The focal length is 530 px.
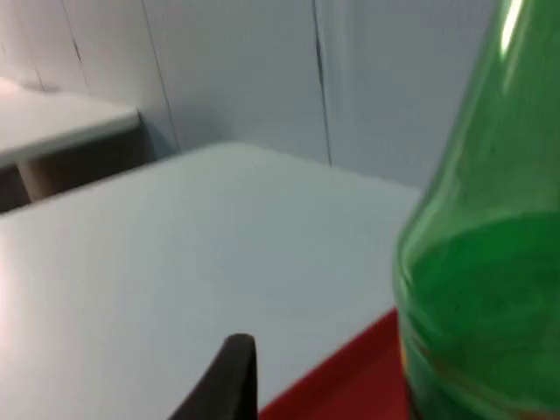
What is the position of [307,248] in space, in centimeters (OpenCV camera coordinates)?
(2.4, 2.0, 44.3)

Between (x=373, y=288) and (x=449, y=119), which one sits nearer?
(x=373, y=288)

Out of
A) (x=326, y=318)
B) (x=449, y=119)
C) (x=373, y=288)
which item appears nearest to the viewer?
(x=326, y=318)

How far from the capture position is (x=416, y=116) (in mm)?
470

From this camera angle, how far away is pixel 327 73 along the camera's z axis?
547mm

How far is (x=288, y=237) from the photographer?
46.6 centimetres

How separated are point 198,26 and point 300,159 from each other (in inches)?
9.84

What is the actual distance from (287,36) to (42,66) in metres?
1.055

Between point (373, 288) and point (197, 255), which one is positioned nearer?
point (373, 288)

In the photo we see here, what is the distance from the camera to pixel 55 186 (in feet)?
3.914

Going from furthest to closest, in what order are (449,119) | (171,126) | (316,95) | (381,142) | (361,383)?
(171,126) → (316,95) → (381,142) → (449,119) → (361,383)

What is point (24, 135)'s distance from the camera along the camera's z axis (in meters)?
0.993

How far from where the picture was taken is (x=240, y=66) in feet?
2.225

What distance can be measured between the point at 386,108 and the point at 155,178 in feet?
1.002

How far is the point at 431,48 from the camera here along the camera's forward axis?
1.424 feet

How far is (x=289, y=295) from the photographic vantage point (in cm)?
38.2

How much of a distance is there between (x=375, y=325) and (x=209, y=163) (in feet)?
1.416

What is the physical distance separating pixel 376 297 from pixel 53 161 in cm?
99.1

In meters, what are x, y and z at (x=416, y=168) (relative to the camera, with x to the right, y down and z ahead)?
(0.126, -0.053, 0.493)

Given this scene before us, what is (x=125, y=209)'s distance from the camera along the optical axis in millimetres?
581

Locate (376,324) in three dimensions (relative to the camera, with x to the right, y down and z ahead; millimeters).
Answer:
(56, 57, 307)

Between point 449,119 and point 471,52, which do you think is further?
point 449,119

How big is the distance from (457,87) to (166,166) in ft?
1.310
